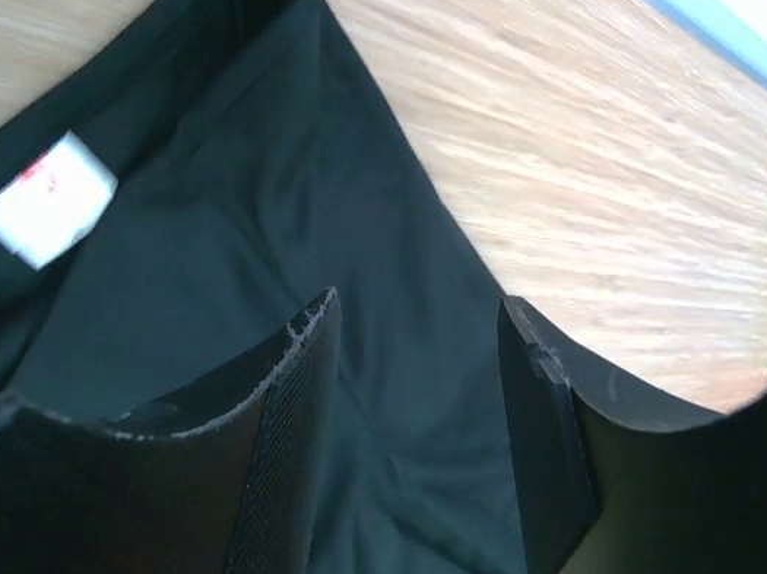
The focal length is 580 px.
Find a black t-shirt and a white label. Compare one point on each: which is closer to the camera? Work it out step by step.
Black t-shirt: at (273, 183), depth ≈ 21.3 cm
White label: at (51, 205), depth ≈ 17.3 cm
Compare the depths: 17.3 < 21.3
Closer to the camera: white label
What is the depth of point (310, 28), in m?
0.204
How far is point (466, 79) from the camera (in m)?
0.255
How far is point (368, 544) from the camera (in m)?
0.285
